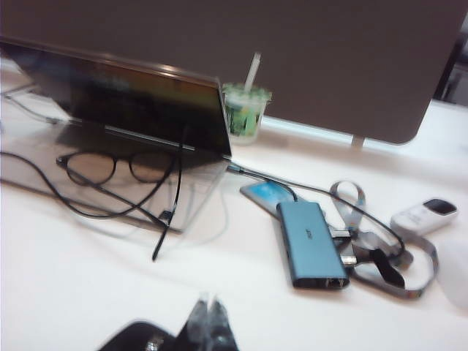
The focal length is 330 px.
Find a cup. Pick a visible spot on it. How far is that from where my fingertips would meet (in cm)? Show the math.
Where the fingertips would meet: pixel (207, 303), depth ≈ 9.6 cm
Cup: pixel (244, 105), depth ≈ 57.4 cm
Forward = object depth − fingertip depth = 57.4 − 9.6 = 47.8 cm
Right of the fingertips ≈ 2.0 cm
Down from the fingertips ≈ -15.6 cm
Distance = √(forward² + right² + down²) = √(47.8² + 2.0² + (-15.6)²) = 50.3 cm
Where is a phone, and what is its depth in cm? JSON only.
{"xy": [267, 194], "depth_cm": 46.9}
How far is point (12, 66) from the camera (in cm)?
82.6
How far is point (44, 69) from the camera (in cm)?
44.6
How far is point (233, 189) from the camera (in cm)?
47.5
